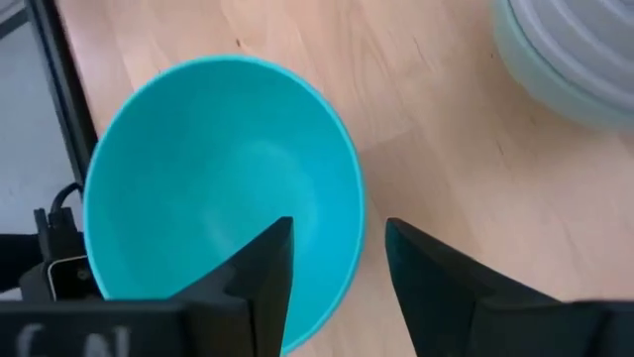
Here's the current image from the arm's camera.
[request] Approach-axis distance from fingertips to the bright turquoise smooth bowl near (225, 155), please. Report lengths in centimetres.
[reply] Approximately 9.7 centimetres
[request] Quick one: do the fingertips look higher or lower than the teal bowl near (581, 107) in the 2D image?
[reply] Lower
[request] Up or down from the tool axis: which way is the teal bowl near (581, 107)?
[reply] Up
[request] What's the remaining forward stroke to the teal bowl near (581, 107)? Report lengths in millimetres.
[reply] Approximately 42 millimetres
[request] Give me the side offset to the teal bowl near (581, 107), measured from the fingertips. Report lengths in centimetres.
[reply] 10.4 centimetres right
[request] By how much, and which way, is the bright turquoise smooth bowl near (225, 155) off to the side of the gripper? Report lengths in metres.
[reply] 0.068 metres left
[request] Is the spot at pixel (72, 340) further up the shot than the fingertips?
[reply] No
